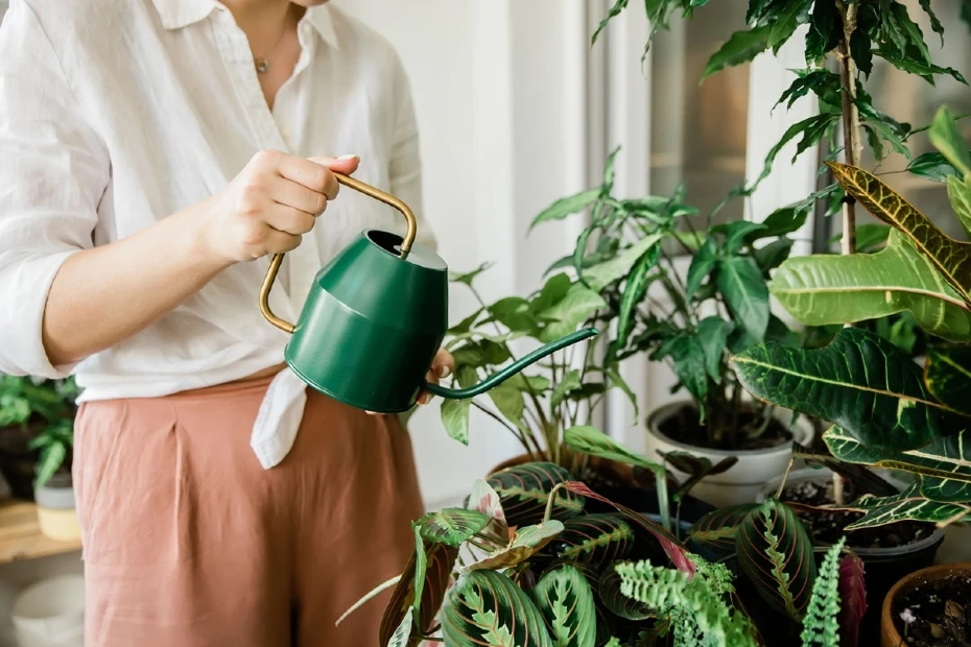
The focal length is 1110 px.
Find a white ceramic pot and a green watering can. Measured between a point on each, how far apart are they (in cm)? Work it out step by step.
White ceramic pot: pixel (739, 472), depth ≈ 149.5 cm
Green watering can: pixel (379, 320), depth ≈ 100.8 cm
Offset in the image plane ≈ 48.5 cm
Depth offset = 149.5 - 100.8 = 48.7 cm
Straight-line distance = sqrt(offset in the image plane^2 + depth offset^2) = sqrt(48.5^2 + 48.7^2) = 68.7 cm
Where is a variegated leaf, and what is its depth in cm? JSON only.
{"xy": [851, 388], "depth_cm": 98.3}
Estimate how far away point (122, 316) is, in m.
1.142
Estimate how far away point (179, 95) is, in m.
1.233
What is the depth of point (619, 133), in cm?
198.7
